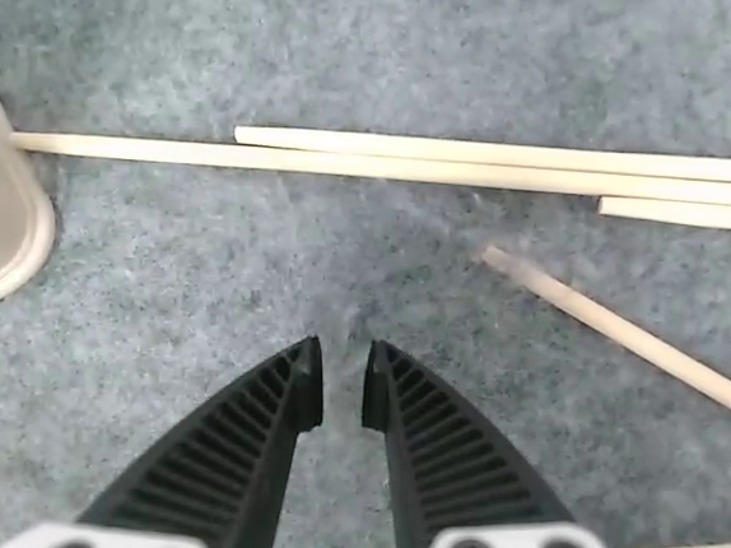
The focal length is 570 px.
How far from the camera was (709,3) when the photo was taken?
150 millimetres

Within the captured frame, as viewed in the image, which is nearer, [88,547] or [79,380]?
[88,547]

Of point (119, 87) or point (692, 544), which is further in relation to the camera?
point (119, 87)

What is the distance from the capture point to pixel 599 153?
145mm

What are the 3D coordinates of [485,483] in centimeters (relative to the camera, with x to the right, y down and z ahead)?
(1.9, 3.2, 9.0)

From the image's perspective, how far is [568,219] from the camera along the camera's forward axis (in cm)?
14.6

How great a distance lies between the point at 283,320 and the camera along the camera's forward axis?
151 millimetres

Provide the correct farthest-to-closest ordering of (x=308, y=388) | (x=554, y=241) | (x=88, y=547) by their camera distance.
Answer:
1. (x=554, y=241)
2. (x=308, y=388)
3. (x=88, y=547)

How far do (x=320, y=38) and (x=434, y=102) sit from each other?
3.7cm

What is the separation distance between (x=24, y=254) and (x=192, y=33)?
0.249 feet

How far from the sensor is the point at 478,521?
0.270 feet

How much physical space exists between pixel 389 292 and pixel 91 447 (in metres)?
0.088

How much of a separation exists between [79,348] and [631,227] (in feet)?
0.485

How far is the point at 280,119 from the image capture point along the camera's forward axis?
15.7 centimetres

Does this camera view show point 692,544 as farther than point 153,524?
Yes

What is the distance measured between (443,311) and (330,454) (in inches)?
1.81

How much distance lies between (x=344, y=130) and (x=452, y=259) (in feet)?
0.149

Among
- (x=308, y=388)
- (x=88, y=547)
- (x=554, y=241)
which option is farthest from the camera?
(x=554, y=241)

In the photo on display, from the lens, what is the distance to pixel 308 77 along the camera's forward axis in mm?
157

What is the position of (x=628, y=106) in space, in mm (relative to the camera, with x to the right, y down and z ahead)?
(68, -43, 148)

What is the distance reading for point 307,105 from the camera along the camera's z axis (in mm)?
156

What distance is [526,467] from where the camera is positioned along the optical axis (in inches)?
3.63

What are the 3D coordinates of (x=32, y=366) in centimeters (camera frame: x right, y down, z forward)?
(-9.0, 2.5, 15.7)
